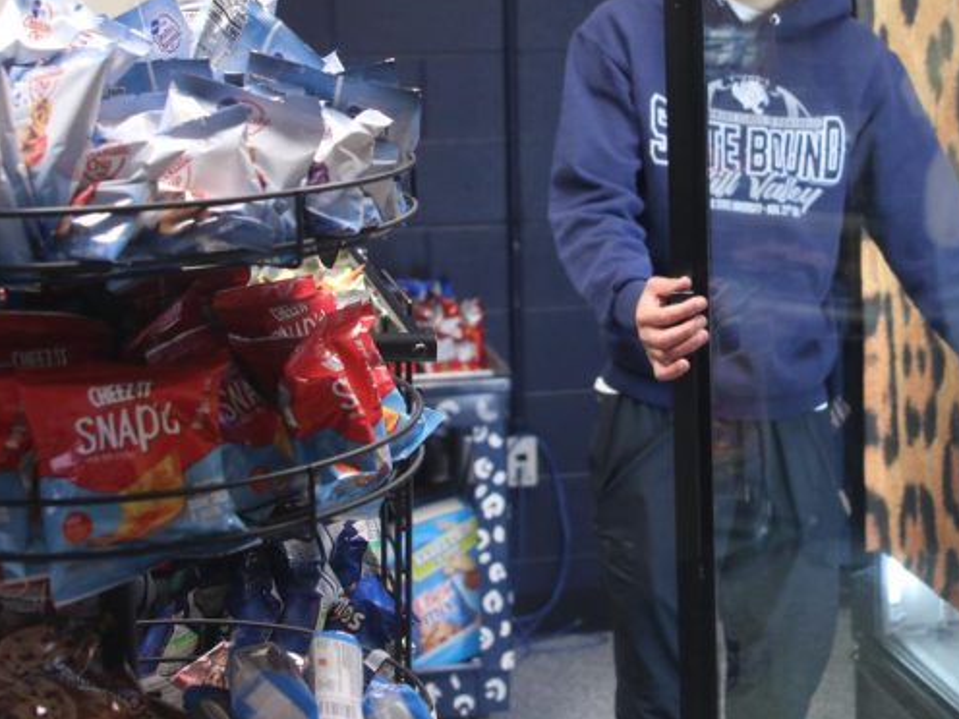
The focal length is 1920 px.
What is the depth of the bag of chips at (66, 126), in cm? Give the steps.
Endpoints: (63, 54), (63, 204)
Actual span ≈ 9.1 cm
Span in the image = 204 − 54 = 150 px
Distance = focal length × actual span ÷ span in the image = 1920 × 9.1 ÷ 150 = 116.5 cm
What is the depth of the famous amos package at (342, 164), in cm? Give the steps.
Endpoints: (353, 116), (337, 234)
Actual span ≈ 7.8 cm
Span in the image = √((353 − 337)² + (234 − 116)²) = 119 px
Distance = focal length × actual span ÷ span in the image = 1920 × 7.8 ÷ 119 = 125.8 cm
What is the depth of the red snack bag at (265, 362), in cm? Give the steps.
Endpoints: (228, 341), (302, 341)
Actual span ≈ 4.9 cm
Span in the image = 302 − 228 = 74 px
Distance = focal length × actual span ÷ span in the image = 1920 × 4.9 ÷ 74 = 127.1 cm
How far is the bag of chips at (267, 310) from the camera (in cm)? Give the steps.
Endpoints: (215, 321), (337, 301)
Actual span ≈ 8.3 cm
Span in the image = √((337 − 215)² + (321 − 301)²) = 124 px
Distance = focal length × actual span ÷ span in the image = 1920 × 8.3 ÷ 124 = 128.5 cm
